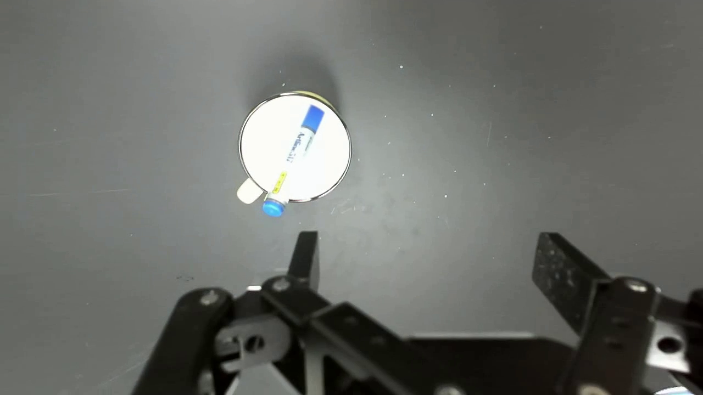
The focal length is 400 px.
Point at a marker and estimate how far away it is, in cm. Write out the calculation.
Pixel: (277, 198)
Edge pixels: (269, 215), (317, 107)
Size in pixels = √((317 - 269)² + (215 - 107)²) = 118 px
Physical size ≈ 10.0 cm
Depth = focal length · physical size / size in pixels = 400 · 10.0 / 118 = 33.9 cm
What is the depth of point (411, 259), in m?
0.489
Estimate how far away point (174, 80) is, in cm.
40.0
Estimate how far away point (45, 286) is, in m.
0.470
